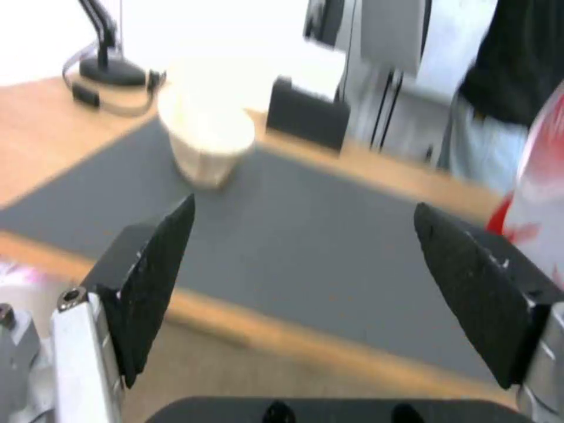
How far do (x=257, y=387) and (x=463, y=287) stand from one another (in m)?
1.24

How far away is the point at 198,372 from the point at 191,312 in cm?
102.8

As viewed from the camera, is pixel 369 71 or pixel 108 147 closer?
pixel 108 147

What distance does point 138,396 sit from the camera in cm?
106.3

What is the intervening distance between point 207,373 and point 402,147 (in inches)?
106.17

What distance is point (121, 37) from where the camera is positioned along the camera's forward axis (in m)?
0.85

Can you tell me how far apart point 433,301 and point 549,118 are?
0.27 metres

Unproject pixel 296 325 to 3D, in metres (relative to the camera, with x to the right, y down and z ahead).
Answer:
(0.016, 0.087, 0.296)

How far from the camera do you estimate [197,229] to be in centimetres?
36.2

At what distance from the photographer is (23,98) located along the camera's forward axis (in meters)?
0.49

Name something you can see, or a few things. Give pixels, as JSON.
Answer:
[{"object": "beige pulp bowl", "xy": [205, 141]}]

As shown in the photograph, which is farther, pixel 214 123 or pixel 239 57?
pixel 239 57

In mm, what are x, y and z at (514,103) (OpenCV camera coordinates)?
(926, -331, 1125)

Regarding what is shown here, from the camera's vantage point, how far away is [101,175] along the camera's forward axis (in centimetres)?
38.3

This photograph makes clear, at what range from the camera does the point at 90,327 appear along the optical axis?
0.227ft

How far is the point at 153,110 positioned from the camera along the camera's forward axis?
0.62 meters

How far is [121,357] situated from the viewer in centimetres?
7.9

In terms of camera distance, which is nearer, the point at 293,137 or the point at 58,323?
the point at 58,323
